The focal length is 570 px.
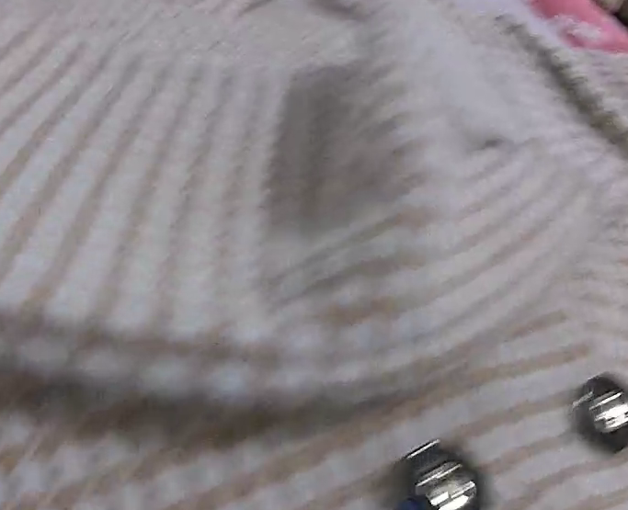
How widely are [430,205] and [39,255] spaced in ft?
0.38

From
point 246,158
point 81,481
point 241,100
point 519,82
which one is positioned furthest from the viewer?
point 519,82

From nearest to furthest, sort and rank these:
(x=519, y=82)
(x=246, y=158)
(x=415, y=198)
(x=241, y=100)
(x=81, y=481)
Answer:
(x=81, y=481)
(x=415, y=198)
(x=246, y=158)
(x=241, y=100)
(x=519, y=82)

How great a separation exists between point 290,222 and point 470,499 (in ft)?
0.32

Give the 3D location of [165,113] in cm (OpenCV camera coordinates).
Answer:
(-5.3, -5.5, 20.4)

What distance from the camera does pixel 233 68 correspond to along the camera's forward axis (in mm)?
243

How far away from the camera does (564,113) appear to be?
332mm

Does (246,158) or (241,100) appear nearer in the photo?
(246,158)

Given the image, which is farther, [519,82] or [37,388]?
[519,82]

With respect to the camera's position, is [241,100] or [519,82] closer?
[241,100]

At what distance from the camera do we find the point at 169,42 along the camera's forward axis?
0.24 m

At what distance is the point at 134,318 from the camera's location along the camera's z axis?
0.12m

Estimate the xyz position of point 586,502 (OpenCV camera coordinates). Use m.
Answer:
(0.089, 0.069, 0.149)

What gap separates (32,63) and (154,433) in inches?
6.14

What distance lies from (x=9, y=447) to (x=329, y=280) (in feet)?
0.30

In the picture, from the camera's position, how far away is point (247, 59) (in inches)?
10.00

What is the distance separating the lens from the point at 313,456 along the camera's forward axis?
0.14 metres

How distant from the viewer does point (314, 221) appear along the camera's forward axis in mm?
174

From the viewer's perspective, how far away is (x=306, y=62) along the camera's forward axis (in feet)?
0.88

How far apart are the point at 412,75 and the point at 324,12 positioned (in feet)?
0.41

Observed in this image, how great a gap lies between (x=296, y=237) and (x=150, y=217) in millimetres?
44

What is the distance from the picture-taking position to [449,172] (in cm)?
19.2

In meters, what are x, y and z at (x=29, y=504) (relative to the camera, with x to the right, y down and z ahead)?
(-0.064, 0.057, 0.108)
